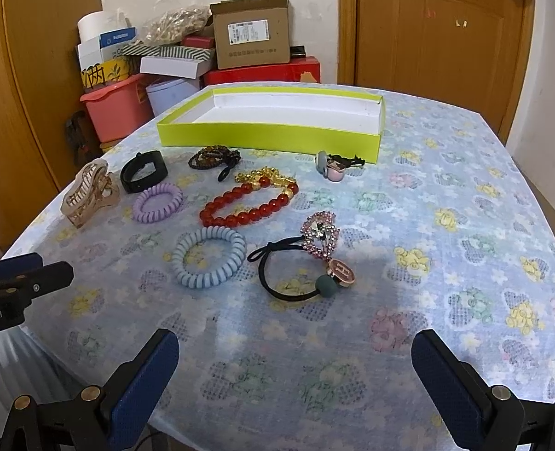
Compute the depth of the small round charm at pixel <331, 168> in camera coordinates. Answer in a sentence. Seen from the camera, the small round charm at pixel <331, 168> lies at a depth of 24.9 centimeters.
Say the depth of the desk at pixel <455, 183>. Answer in a sentence. Seen from the camera, the desk at pixel <455, 183> lies at a depth of 24.6 centimeters.
Kindly provide the distance between the pink rhinestone ornament at pixel <322, 231> and the small round charm at pixel <331, 168>. Answer in a sentence. The direct distance between the pink rhinestone ornament at pixel <322, 231> and the small round charm at pixel <331, 168> works out to 7.5 centimeters.
Quick one: how much further out is the spot at pixel <299, 243> than the spot at pixel <311, 304>? Answer in a sentence. From the viewpoint, the spot at pixel <299, 243> is farther than the spot at pixel <311, 304> by approximately 3.5 centimeters.
What's the depth of the pink rhinestone ornament at pixel <322, 231> in this frame? Answer in a sentence. The estimated depth of the pink rhinestone ornament at pixel <322, 231> from the camera is 20.1 centimeters.
How far is the desk at pixel <455, 183> located from the spot at pixel <299, 243>? Answer in a sentence. The distance separating the desk at pixel <455, 183> and the spot at pixel <299, 243> is roughly 18.2 centimeters.
Estimate the depth separation of the spot at pixel <101, 376> relative to the spot at pixel <146, 397>. Answer in a sentence. Relative to the camera, the spot at pixel <101, 376> is deeper than the spot at pixel <146, 397> by 5.6 centimeters.
